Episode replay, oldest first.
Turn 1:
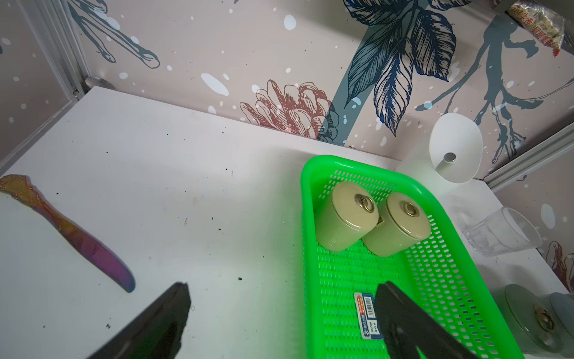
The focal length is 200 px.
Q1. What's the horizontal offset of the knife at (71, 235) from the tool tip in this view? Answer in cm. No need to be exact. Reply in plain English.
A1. About 26 centimeters to the left.

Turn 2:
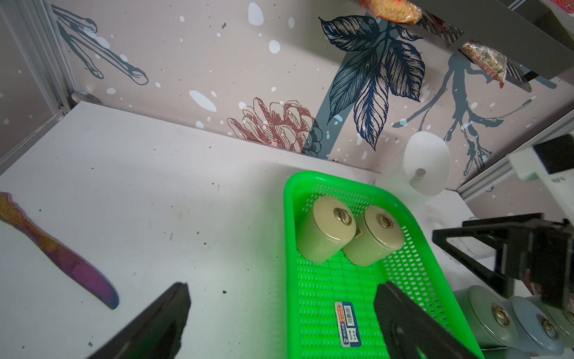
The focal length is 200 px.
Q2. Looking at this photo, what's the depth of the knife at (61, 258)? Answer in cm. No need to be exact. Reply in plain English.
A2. That's 25 centimeters.

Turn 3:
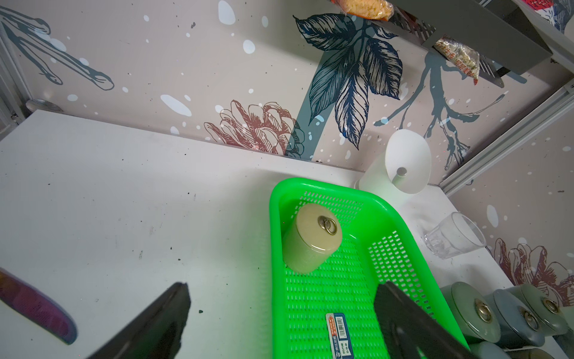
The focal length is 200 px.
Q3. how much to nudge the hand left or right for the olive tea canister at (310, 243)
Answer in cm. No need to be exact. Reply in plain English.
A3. Estimate: 4 centimeters to the right.

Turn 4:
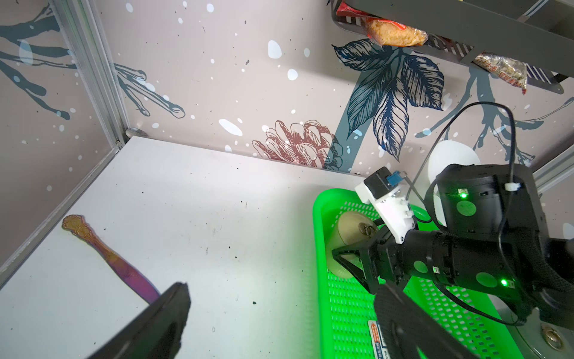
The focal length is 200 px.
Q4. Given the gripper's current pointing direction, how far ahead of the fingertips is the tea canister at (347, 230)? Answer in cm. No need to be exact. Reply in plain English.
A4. Looks like 18 centimeters.

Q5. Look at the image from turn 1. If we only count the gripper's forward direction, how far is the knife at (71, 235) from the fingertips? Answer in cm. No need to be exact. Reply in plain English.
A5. I'd say 13 centimeters.

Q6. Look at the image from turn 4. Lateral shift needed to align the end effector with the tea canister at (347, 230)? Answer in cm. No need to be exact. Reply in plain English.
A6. Best guess: 10 centimeters to the right.

